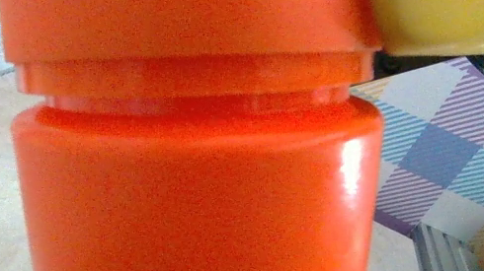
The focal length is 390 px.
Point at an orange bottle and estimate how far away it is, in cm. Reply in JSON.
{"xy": [199, 153], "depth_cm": 4.3}
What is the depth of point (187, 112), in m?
0.047
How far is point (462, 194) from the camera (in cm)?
64.5
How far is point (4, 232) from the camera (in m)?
0.380
